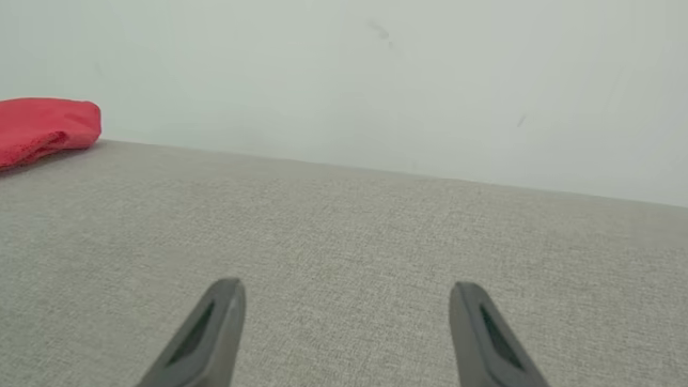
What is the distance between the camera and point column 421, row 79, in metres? 0.598 m
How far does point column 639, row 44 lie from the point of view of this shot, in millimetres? 504 mm
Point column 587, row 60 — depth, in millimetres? 528 mm
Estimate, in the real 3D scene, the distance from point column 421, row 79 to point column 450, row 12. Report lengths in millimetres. 78 mm
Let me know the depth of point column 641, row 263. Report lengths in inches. 11.2 in
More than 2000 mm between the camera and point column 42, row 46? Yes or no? no
